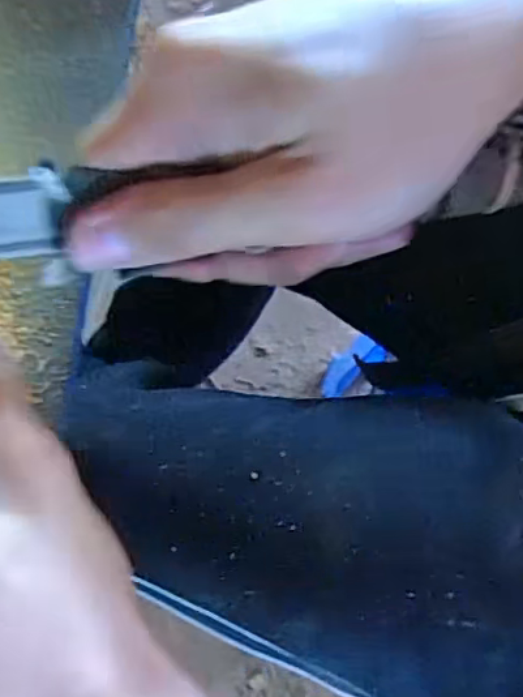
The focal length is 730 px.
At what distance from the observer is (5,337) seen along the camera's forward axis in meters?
0.223

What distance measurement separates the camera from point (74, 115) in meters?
0.250

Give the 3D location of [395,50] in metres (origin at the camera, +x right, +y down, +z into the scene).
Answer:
(0.031, -0.070, 0.187)

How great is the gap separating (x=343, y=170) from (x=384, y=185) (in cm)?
1.4

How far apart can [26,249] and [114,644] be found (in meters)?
0.104

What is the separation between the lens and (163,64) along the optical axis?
0.184 m

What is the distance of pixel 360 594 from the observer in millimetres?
377

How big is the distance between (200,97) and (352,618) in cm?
28.5

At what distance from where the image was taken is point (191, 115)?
0.613 feet

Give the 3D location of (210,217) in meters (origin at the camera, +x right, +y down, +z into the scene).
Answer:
(-0.014, -0.032, 0.190)

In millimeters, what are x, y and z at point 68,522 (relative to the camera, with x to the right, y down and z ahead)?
(-48, 44, 174)

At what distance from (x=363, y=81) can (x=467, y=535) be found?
26.6 cm

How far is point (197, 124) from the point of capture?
0.188 metres

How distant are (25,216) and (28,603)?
0.324 ft

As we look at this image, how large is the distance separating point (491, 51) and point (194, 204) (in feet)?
0.273

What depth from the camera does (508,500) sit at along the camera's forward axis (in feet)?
1.239

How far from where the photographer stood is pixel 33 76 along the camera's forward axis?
0.253 metres

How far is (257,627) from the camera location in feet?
1.255
